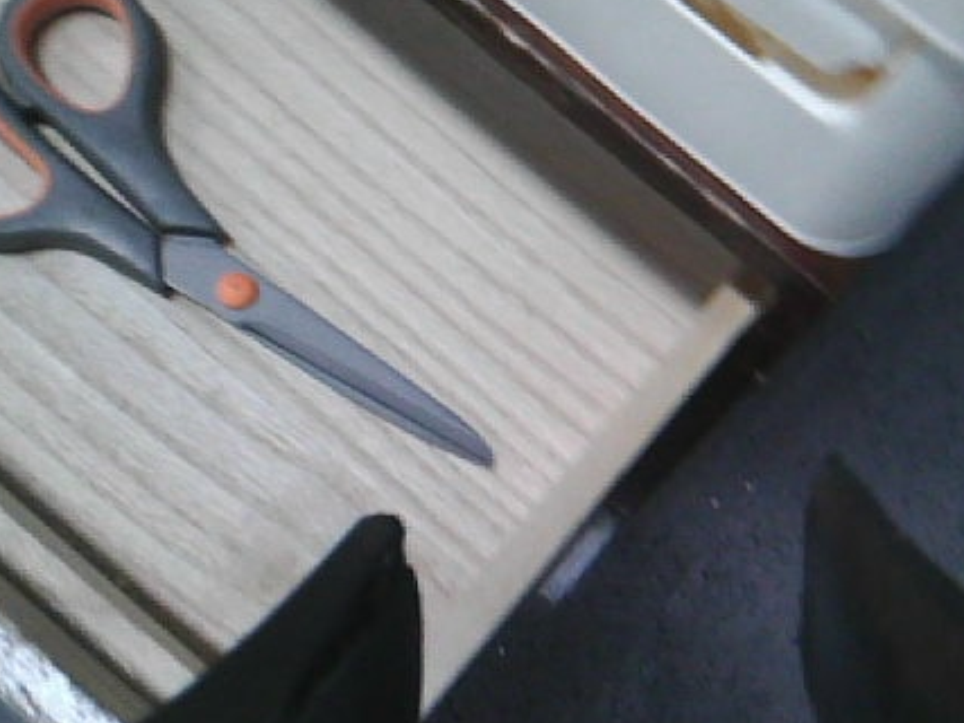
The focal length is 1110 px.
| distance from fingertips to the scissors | 20.9 cm |
